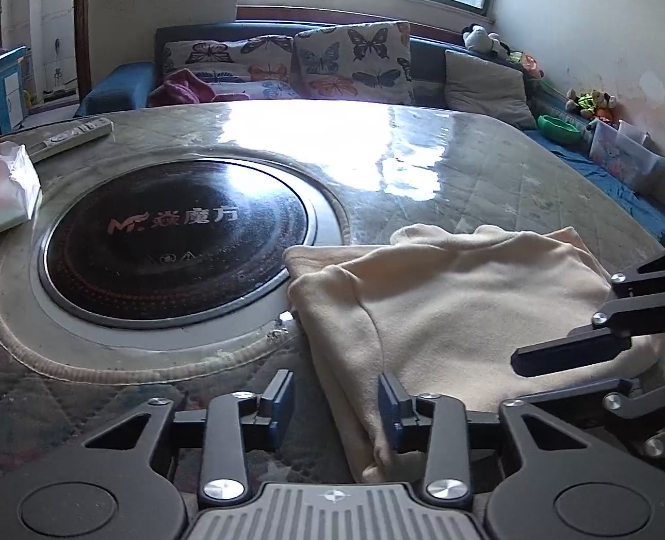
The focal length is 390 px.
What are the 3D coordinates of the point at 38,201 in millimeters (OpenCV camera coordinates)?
(-298, -73, 301)

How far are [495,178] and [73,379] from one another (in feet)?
1.57

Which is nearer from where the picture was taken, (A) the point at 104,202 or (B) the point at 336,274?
(B) the point at 336,274

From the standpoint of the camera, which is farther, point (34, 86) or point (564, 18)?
point (34, 86)

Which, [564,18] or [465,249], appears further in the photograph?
[564,18]

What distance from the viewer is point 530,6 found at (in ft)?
7.00

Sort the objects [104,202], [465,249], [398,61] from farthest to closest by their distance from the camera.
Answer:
[398,61], [104,202], [465,249]

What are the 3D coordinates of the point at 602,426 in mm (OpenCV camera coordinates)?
(111, 63, 119)

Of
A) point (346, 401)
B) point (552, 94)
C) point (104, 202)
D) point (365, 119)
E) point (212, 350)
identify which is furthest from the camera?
point (552, 94)

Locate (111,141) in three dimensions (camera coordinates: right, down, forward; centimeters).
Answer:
(-28.4, -16.8, 41.5)

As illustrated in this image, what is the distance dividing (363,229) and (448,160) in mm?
221

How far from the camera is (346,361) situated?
0.18 metres

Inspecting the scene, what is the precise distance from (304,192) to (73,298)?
22.2 centimetres

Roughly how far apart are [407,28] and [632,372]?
6.797 ft

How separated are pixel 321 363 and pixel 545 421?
129mm

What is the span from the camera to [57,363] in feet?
0.58

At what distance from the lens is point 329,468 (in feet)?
0.52

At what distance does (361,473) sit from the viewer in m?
0.15

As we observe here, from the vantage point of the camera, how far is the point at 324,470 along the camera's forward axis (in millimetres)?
158

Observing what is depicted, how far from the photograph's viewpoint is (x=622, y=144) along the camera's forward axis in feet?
5.00

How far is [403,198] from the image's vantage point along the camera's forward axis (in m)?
0.36

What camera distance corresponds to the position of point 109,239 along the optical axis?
271mm

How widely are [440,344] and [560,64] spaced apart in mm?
2837
